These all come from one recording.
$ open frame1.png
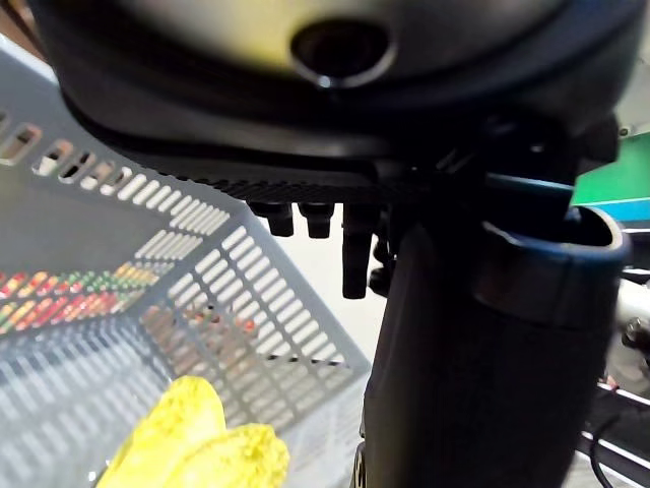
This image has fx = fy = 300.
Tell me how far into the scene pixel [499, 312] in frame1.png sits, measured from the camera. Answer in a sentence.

From where the picture was taken, pixel [499, 312] in frame1.png is about 4.9 centimeters away.

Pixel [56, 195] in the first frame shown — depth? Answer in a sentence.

The photo places pixel [56, 195] in the first frame shown at a depth of 16.9 centimeters.

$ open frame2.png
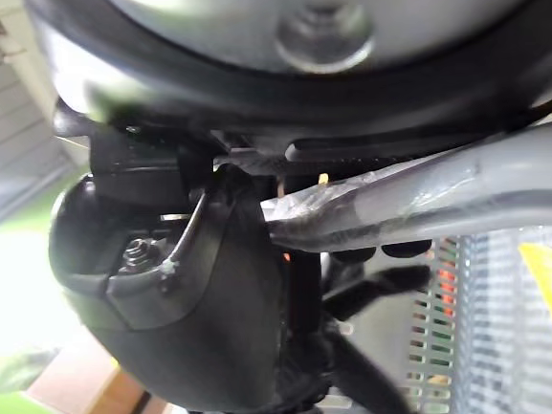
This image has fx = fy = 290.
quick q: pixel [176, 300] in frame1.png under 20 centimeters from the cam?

No

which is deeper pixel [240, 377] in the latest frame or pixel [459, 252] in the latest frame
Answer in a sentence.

Of the two, pixel [240, 377] in the latest frame and pixel [459, 252] in the latest frame, the farther is pixel [459, 252] in the latest frame.

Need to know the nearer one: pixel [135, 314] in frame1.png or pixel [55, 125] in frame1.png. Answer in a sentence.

The nearer to the camera, of pixel [135, 314] in frame1.png and pixel [55, 125] in frame1.png, is pixel [55, 125] in frame1.png.

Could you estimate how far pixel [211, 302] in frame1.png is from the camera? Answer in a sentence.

The z-distance from the camera to pixel [211, 302] in frame1.png is 30.9 centimeters.

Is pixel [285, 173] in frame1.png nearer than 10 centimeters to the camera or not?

Yes

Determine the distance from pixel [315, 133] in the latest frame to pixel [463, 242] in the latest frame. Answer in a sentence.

The 3D distance between pixel [315, 133] in the latest frame and pixel [463, 242] in the latest frame comes to 30.9 centimeters.

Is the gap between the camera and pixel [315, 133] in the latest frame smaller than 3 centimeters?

No

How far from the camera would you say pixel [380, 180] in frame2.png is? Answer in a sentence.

From the lens, pixel [380, 180] in frame2.png is about 6.7 centimeters away.

